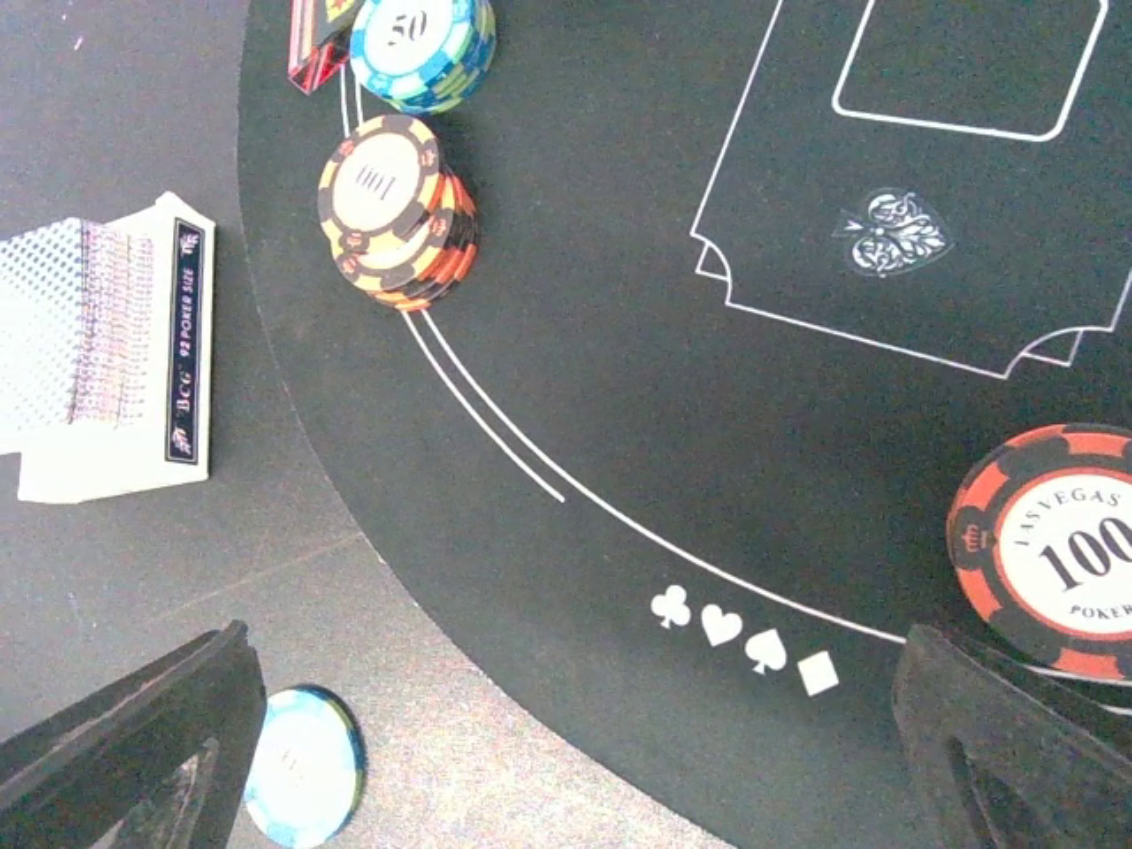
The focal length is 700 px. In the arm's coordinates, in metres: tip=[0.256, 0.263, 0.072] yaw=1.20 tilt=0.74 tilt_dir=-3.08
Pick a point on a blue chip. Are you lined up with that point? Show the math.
Blue chip: pixel (421, 45)
Going straight down, the gripper lands at: (679, 631)
Gap right in the picture ~ -0.060 m
Gap up in the picture ~ 0.152 m
Picture right, in the arm's axes = (cos(yaw), sin(yaw)) = (cos(1.20), sin(1.20)) = (0.362, 0.932)
Picture up, in the arm's axes = (-sin(yaw), cos(yaw)) = (-0.932, 0.362)
Move = gap right * picture right + gap up * picture up = -0.060 * (0.362, 0.932) + 0.152 * (-0.932, 0.362) = (-0.163, -0.001) m
Goal = tip + move = (0.256, 0.263) + (-0.163, -0.001) = (0.093, 0.262) m
Length of the move = sqrt((-0.163)**2 + (-0.001)**2) = 0.163 m
Lined up (within 0.02 m)? 0.163 >= 0.02, so no
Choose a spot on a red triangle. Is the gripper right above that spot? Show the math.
Red triangle: pixel (315, 45)
Going straight down, the gripper lands at: (679, 631)
Gap right in the picture ~ -0.106 m
Gap up in the picture ~ 0.174 m
Picture right, in the arm's axes = (cos(yaw), sin(yaw)) = (cos(1.20), sin(1.20)) = (0.362, 0.932)
Picture up, in the arm's axes = (-sin(yaw), cos(yaw)) = (-0.932, 0.362)
Move = gap right * picture right + gap up * picture up = -0.106 * (0.362, 0.932) + 0.174 * (-0.932, 0.362) = (-0.201, -0.036) m
Goal = tip + move = (0.256, 0.263) + (-0.201, -0.036) = (0.055, 0.227) m
Length of the move = sqrt((-0.201)**2 + (-0.036)**2) = 0.204 m
Lined up (within 0.02 m)? 0.204 >= 0.02, so no
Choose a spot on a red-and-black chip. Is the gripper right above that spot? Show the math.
Red-and-black chip: pixel (1053, 550)
Going straight down, the gripper lands at: (679, 631)
Gap right in the picture ~ 0.068 m
Gap up in the picture ~ 0.017 m
Picture right, in the arm's axes = (cos(yaw), sin(yaw)) = (cos(1.20), sin(1.20)) = (0.362, 0.932)
Picture up, in the arm's axes = (-sin(yaw), cos(yaw)) = (-0.932, 0.362)
Move = gap right * picture right + gap up * picture up = 0.068 * (0.362, 0.932) + 0.017 * (-0.932, 0.362) = (0.009, 0.070) m
Goal = tip + move = (0.256, 0.263) + (0.009, 0.070) = (0.265, 0.333) m
Length of the move = sqrt(0.009**2 + 0.070**2) = 0.071 m
Lined up (within 0.02 m)? 0.071 >= 0.02, so no
